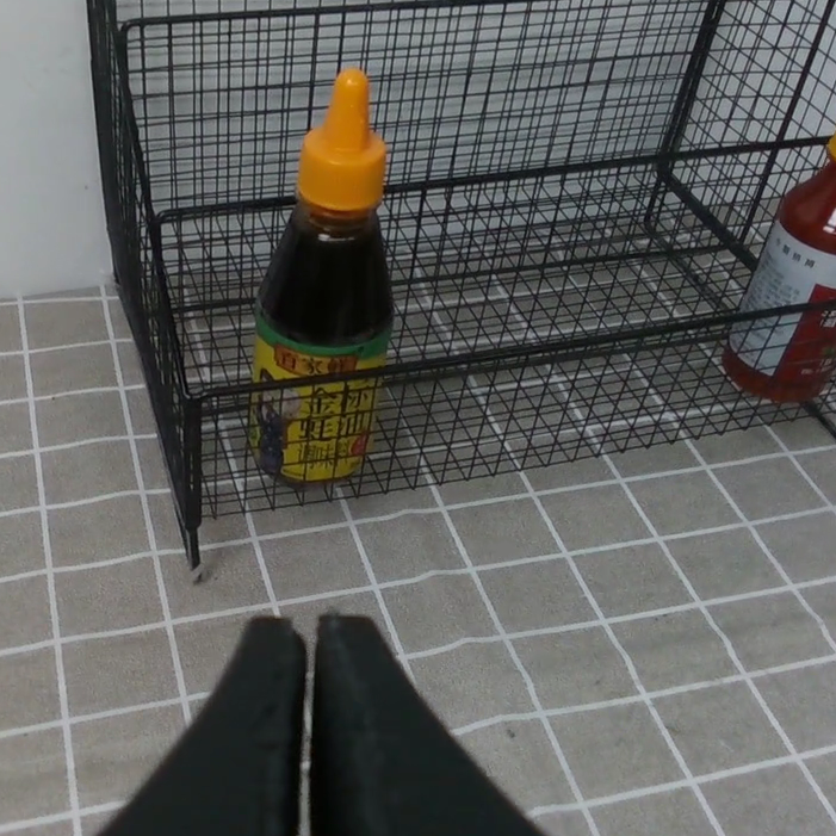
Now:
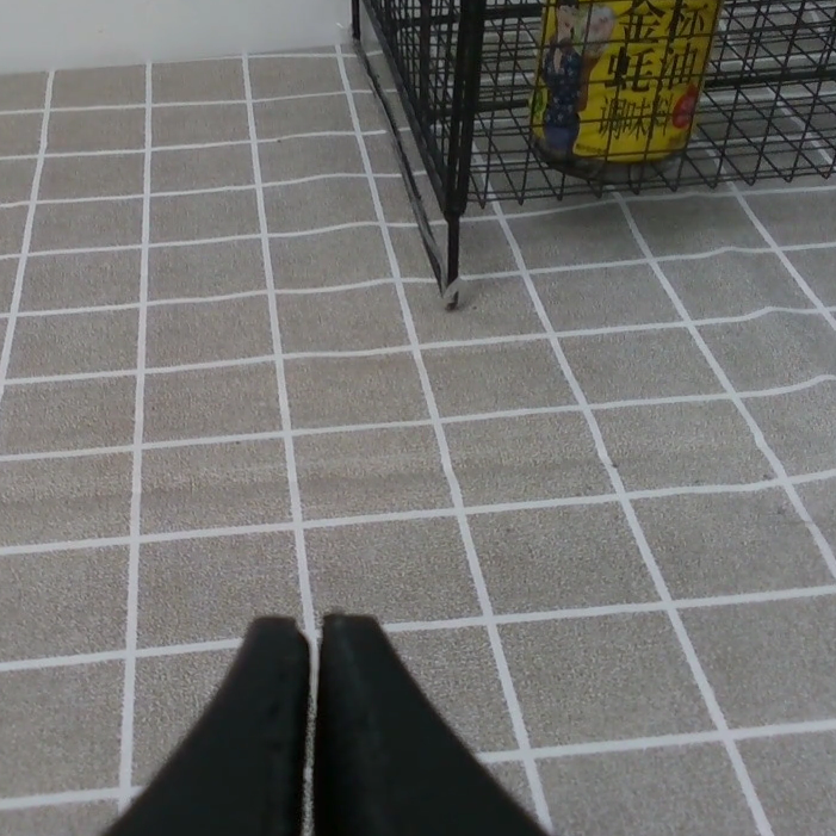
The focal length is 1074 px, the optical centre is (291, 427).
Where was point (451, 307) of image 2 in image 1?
[197, 581]
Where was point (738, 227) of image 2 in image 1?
[417, 489]
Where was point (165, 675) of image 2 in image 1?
out of view
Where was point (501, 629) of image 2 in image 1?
out of view
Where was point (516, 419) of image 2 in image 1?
hidden
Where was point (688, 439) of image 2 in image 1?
hidden
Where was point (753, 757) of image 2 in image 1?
out of view
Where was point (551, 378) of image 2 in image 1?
hidden
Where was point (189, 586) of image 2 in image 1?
out of view
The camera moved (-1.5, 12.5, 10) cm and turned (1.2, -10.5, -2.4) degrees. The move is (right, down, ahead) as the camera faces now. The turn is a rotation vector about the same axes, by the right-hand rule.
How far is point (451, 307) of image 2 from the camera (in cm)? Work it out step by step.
Same point in image 1: (197, 581)
Lens distortion: small
With the camera's turn undone = (197, 581) rotated by (-1.2, 10.5, 2.4) degrees = (387, 604)
Disparity in y = 604 - 307 = 297 px
Pixels from centre = 604 - 427 = 177 px
Depth = (focal length · move down - pixels from centre · move ahead) / disparity = (1074 · 12.5 - 177 · 10) / 297 = (13425 - 1770) / 297 = 11655 / 297 = 39.2 cm
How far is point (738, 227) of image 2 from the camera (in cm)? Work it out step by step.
Same point in image 1: (417, 489)
Lens distortion: small
With the camera's turn undone = (417, 489) rotated by (-1.2, 10.5, 2.4) degrees = (620, 524)
Disparity in y = 524 - 227 = 297 px
Pixels from centre = 524 - 427 = 97 px
Depth = (focal length · move down - pixels from centre · move ahead) / disparity = (1074 · 12.5 - 97 · 10) / 297 = (13425 - 970) / 297 = 12455 / 297 = 41.9 cm
